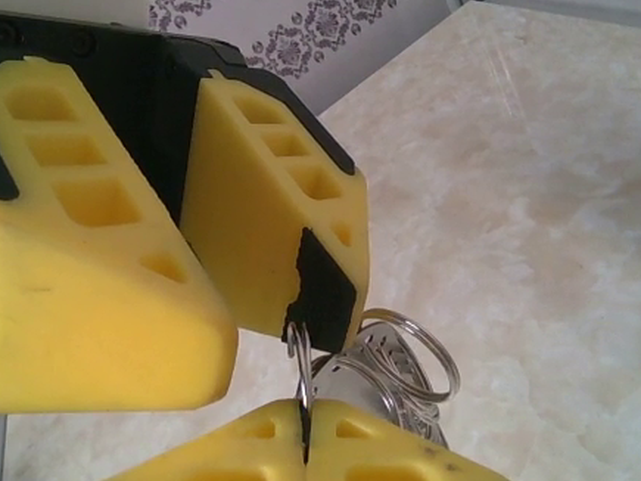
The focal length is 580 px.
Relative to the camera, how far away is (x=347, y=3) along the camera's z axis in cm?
71.1

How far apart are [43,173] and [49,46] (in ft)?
0.167

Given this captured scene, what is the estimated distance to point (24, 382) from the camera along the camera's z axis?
0.264ft

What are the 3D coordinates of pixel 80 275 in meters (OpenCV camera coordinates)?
(-0.031, 0.004, 0.074)

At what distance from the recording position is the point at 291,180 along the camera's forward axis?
0.369ft

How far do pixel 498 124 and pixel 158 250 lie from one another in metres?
0.489

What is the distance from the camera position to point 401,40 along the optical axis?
0.759 metres

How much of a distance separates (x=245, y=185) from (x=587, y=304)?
12.03 inches

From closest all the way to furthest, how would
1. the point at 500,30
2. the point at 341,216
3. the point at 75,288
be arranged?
the point at 75,288 < the point at 341,216 < the point at 500,30

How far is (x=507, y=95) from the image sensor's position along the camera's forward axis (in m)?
0.545

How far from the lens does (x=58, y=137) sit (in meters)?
0.089

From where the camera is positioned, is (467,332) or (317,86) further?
(317,86)

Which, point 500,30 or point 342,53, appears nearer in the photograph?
point 500,30

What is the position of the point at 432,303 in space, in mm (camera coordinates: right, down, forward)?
(80, 44, 420)

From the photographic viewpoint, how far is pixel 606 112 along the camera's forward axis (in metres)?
0.465

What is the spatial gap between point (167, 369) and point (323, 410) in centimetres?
2.4

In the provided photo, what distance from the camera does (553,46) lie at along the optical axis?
1.848 ft

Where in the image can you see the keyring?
(383, 365)
